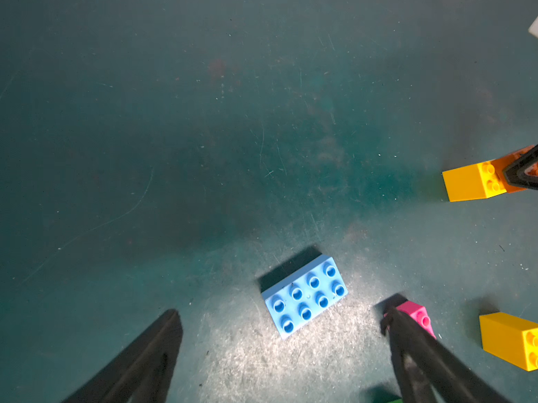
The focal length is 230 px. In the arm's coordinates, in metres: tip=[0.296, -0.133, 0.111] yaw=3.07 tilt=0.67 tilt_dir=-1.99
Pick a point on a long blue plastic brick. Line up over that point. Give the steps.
Long blue plastic brick: pixel (313, 288)
Spot straight below the gripper: (253, 280)
Offset right in the picture ≈ 0.042 m
Offset up in the picture ≈ -0.004 m
Picture right, in the arm's axes = (cos(yaw), sin(yaw)) = (cos(3.07), sin(3.07)) = (-0.997, 0.072)
Picture up, in the arm's axes = (-sin(yaw), cos(yaw)) = (-0.072, -0.997)
Move = offset right * picture right + offset up * picture up = 0.042 * (-0.997, 0.072) + (-0.004) * (-0.072, -0.997) = (-0.042, 0.007) m
New position = tip + move = (0.296, -0.133) + (-0.042, 0.007) = (0.254, -0.126) m
Distance to move = sqrt((-0.042)^2 + 0.007^2) = 0.043 m
Lined up already (within 0.02 m)? 0.043 >= 0.02, so no
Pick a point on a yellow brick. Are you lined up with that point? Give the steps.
Yellow brick: pixel (514, 339)
Spot straight below the gripper: (253, 280)
Offset right in the picture ≈ 0.234 m
Offset up in the picture ≈ -0.055 m
Picture right, in the arm's axes = (cos(yaw), sin(yaw)) = (cos(3.07), sin(3.07)) = (-0.997, 0.072)
Picture up, in the arm's axes = (-sin(yaw), cos(yaw)) = (-0.072, -0.997)
Move = offset right * picture right + offset up * picture up = 0.234 * (-0.997, 0.072) + (-0.055) * (-0.072, -0.997) = (-0.229, 0.072) m
New position = tip + move = (0.296, -0.133) + (-0.229, 0.072) = (0.067, -0.061) m
Distance to move = sqrt((-0.229)^2 + 0.072^2) = 0.240 m
Lined up (within 0.02 m)? 0.240 >= 0.02, so no
